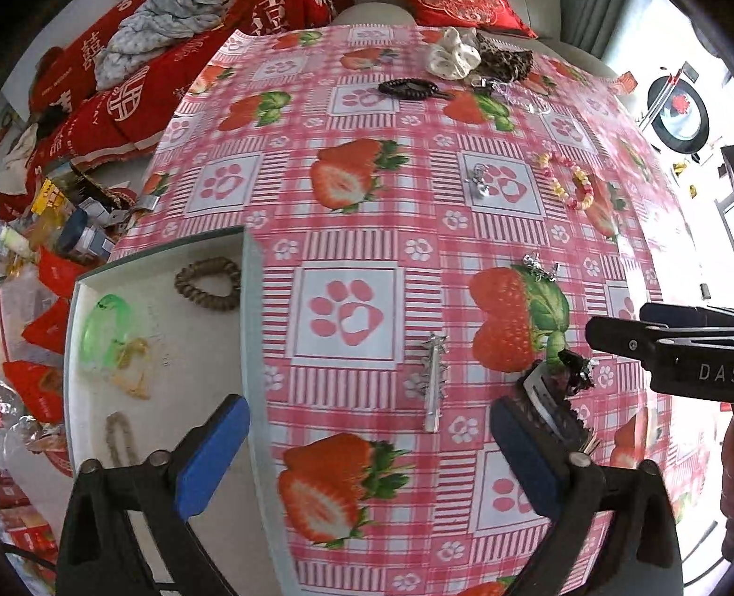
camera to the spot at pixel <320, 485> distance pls It's 15.7 cm away.
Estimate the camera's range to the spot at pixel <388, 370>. That's 17.9 cm.
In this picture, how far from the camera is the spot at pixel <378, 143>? 24.0 cm, roughly.
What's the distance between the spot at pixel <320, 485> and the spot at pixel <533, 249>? The distance is about 23.2 cm.
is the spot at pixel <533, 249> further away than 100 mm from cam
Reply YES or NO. YES
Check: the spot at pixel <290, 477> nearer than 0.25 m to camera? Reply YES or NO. YES
